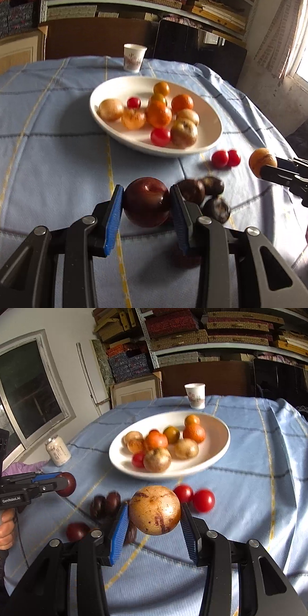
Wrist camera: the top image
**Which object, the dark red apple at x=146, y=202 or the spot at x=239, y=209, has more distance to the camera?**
The spot at x=239, y=209.

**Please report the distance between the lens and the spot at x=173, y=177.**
About 233 mm.

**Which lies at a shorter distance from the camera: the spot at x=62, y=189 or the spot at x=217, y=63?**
The spot at x=62, y=189.

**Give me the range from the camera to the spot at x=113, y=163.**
About 225 mm.

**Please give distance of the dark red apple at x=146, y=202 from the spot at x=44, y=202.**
About 139 mm.

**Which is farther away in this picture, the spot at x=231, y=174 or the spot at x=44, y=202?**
The spot at x=231, y=174.

